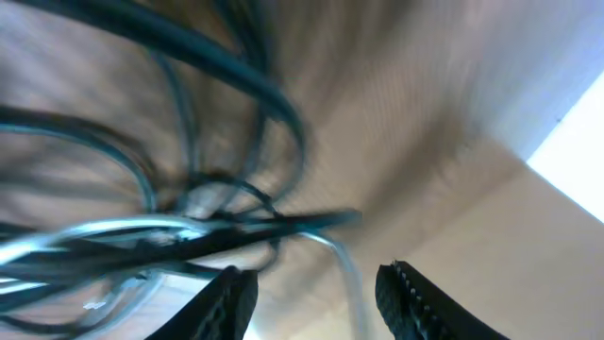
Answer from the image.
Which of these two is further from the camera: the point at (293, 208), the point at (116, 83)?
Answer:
The point at (293, 208).
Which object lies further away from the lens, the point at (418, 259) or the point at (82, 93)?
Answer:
The point at (418, 259).
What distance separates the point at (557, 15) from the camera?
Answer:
216 millimeters.
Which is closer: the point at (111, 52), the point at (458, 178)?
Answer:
The point at (111, 52).
